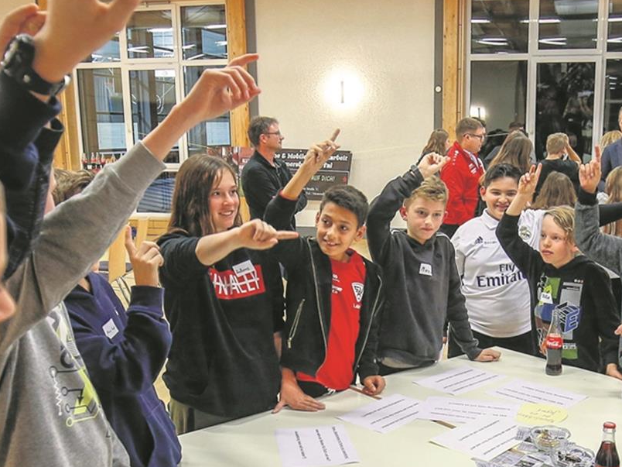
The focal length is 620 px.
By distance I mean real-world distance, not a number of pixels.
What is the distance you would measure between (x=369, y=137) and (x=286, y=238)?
610 centimetres

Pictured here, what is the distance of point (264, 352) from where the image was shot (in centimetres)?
202

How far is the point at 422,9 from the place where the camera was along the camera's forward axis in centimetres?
718

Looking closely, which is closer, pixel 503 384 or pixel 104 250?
pixel 104 250

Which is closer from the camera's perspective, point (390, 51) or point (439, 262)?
point (439, 262)

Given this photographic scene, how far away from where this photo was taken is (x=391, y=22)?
731cm

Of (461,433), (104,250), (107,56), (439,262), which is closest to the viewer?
(104,250)

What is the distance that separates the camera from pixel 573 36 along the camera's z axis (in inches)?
275

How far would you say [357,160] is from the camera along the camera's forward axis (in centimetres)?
774

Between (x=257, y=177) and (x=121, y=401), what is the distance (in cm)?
268

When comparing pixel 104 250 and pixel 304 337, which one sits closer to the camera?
pixel 104 250

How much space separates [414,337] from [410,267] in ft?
0.88

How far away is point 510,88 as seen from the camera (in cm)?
728

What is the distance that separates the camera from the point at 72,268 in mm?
904

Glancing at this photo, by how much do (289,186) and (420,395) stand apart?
81 centimetres

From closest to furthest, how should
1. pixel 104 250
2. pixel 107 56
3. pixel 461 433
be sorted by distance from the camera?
pixel 104 250 < pixel 461 433 < pixel 107 56

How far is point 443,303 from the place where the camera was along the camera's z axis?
2406 millimetres

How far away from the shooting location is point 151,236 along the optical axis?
841 cm

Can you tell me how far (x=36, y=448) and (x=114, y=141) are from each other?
840 centimetres

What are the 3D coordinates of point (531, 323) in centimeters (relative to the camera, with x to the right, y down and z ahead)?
(100, 41, 273)

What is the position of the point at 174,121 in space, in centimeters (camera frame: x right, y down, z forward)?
(-23, -19, 107)

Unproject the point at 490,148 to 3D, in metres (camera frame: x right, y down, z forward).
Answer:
(2.22, -1.05, 7.38)

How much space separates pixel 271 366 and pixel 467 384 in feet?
2.16
